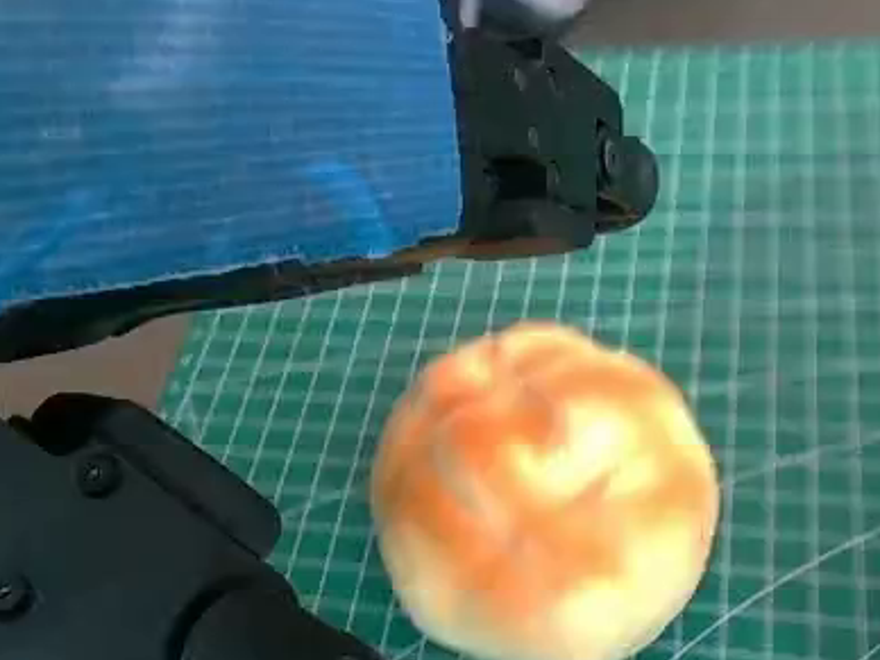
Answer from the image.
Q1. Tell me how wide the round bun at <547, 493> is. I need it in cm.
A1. roughly 7.3cm

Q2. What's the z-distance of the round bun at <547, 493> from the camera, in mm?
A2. roughly 173mm

